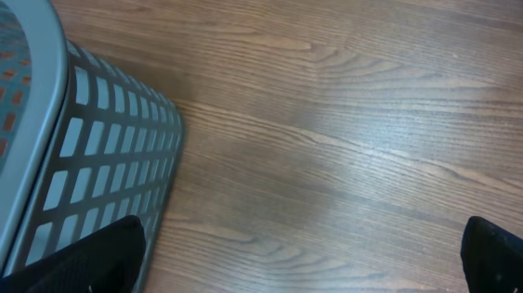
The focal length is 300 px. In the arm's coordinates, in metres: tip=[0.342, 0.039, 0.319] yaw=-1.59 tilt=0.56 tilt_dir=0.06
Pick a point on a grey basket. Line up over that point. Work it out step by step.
Grey basket: pixel (96, 177)
Going straight down, the gripper lands at: (310, 174)
Offset right in the image ≈ -0.165 m
Offset up in the image ≈ 0.007 m
Image right, in the arm's axes = (cos(yaw), sin(yaw)) = (cos(-1.59), sin(-1.59)) = (-0.019, -1.000)
Image up, in the arm's axes = (-sin(yaw), cos(yaw)) = (1.000, -0.019)
Move = offset right × image right + offset up × image up = -0.165 × (-0.019, -1.000) + 0.007 × (1.000, -0.019) = (0.010, 0.165) m
Target = tip + move = (0.342, 0.039) + (0.010, 0.165) = (0.352, 0.204) m
Length of the move = √(0.010² + 0.165²) = 0.165 m
Already lined up (within 0.02 m)? 0.165 ≥ 0.02, so no
